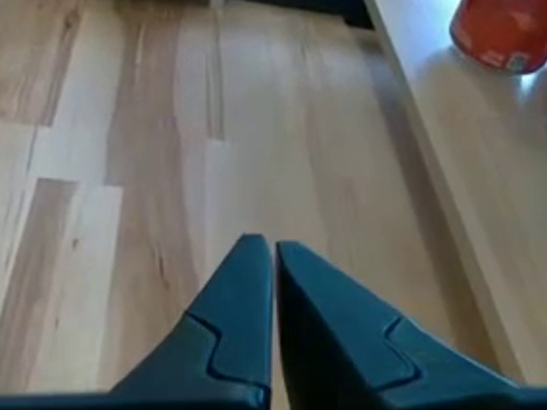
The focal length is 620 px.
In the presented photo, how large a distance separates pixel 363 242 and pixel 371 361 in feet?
0.914

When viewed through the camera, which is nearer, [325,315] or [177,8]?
[325,315]

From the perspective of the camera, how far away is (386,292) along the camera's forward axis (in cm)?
32.2

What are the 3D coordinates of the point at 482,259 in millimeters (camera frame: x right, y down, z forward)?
(93, 24, 290)

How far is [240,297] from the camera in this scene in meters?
0.079

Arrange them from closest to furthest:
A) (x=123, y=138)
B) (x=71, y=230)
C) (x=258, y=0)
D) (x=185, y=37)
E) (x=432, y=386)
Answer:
(x=432, y=386)
(x=71, y=230)
(x=123, y=138)
(x=185, y=37)
(x=258, y=0)

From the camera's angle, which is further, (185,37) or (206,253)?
(185,37)

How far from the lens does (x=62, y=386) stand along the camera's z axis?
0.809 ft

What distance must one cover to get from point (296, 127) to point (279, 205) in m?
0.072

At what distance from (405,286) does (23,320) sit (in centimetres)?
18.6

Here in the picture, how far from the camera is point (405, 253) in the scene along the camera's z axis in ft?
1.128

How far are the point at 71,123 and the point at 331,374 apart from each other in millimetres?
308

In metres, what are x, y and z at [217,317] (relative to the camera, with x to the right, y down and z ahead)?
(-0.007, 0.013, 0.073)

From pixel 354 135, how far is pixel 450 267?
4.24 inches

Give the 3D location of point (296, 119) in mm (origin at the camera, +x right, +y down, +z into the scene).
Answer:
(14, -56, 402)

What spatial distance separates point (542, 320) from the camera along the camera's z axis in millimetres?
273

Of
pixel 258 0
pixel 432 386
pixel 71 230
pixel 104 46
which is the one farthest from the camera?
pixel 258 0

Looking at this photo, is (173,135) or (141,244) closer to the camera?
(141,244)

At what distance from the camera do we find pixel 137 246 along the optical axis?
0.988ft

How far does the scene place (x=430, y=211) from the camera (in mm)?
372

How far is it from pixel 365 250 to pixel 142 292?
122mm

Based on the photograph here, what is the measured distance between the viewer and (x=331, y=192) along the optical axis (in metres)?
0.363

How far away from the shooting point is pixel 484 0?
1.275ft
